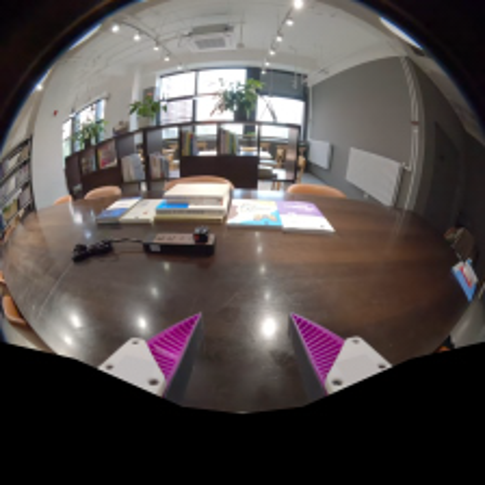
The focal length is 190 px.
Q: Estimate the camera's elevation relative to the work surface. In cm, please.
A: 30.8 centimetres
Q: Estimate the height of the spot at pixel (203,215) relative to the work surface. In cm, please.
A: 2.7 centimetres
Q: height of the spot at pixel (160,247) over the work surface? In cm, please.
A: 1.6 centimetres
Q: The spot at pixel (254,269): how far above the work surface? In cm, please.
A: 0.0 centimetres
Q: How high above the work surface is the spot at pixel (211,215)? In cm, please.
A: 2.7 centimetres
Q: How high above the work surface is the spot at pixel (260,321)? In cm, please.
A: 0.0 centimetres
